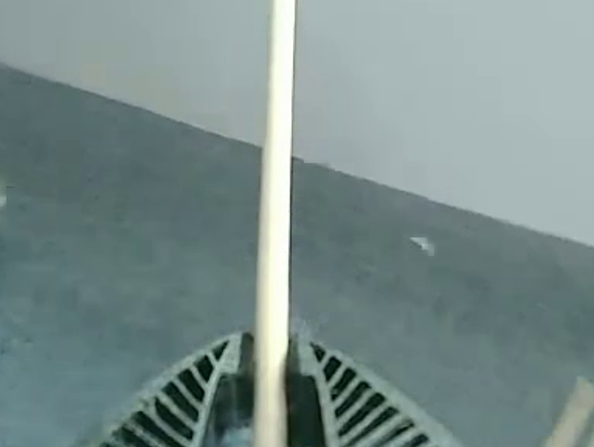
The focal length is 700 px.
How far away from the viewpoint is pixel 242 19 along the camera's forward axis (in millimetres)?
471

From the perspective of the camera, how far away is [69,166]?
48.0cm

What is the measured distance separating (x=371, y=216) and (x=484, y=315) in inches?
4.08

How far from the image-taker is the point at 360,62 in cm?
44.8

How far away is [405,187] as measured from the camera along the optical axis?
1.592 ft

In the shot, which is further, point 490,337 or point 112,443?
point 490,337

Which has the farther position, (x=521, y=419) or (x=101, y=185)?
(x=101, y=185)

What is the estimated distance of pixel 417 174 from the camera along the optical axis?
1.559 feet

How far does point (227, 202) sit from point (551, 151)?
0.678ft

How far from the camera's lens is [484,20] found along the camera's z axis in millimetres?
394

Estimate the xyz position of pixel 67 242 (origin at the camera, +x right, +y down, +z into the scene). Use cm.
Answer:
(-13.5, 1.1, 41.8)

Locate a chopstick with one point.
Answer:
[276, 73]

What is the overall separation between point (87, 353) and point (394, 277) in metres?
0.176

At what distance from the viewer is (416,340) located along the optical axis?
37.3cm

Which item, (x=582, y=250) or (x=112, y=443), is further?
(x=582, y=250)

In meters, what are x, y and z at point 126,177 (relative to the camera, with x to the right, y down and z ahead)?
(-0.114, -0.031, 0.474)

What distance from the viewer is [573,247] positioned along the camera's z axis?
17.44 inches

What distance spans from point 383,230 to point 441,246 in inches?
1.48
